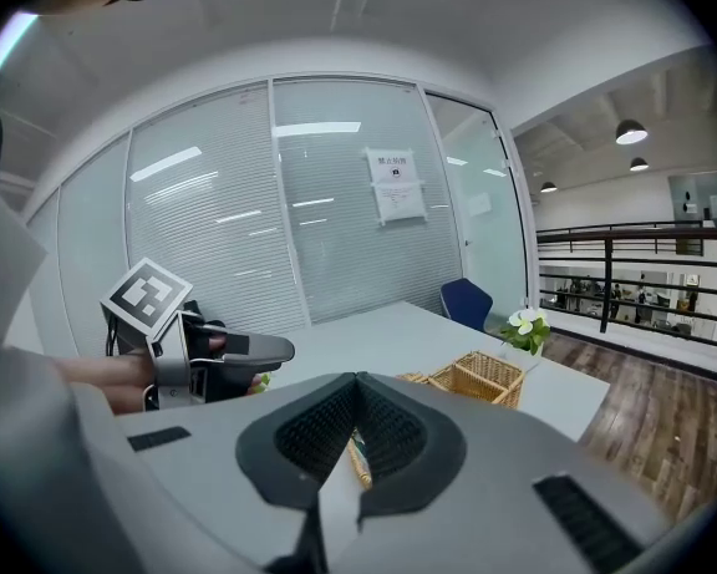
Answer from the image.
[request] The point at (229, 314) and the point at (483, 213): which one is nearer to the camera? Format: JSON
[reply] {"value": "point at (229, 314)"}
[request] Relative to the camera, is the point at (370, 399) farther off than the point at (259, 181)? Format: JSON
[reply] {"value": false}
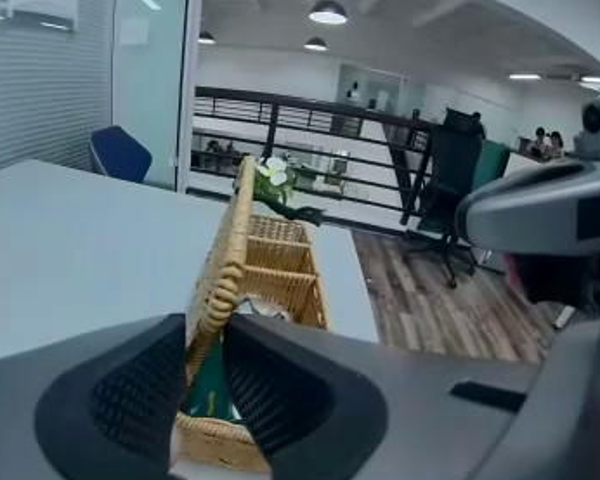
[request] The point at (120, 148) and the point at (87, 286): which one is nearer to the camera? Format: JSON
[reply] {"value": "point at (87, 286)"}
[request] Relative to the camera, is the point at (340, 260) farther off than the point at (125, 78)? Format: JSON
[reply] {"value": false}
